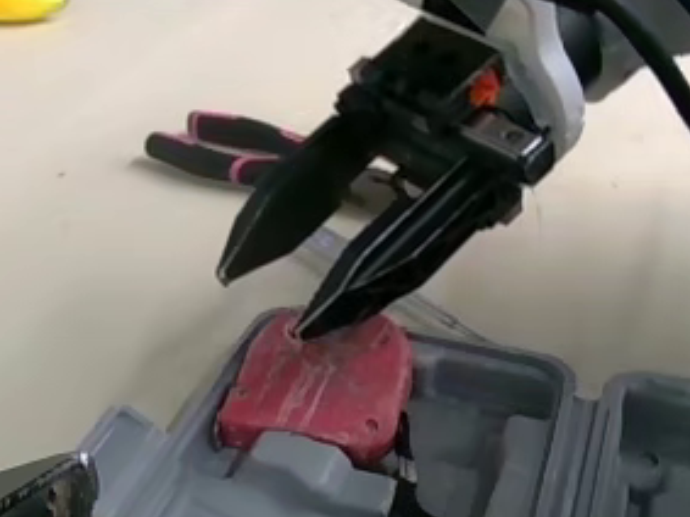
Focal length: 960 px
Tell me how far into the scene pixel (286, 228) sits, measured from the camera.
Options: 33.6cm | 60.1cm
33.6cm

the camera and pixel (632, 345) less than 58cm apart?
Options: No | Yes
Yes

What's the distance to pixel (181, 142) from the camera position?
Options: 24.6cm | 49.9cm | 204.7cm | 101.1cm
49.9cm

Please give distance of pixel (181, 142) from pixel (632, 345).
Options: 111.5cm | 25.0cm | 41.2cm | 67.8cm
25.0cm

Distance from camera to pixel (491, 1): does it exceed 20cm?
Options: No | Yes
Yes

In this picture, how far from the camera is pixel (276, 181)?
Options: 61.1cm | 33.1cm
33.1cm

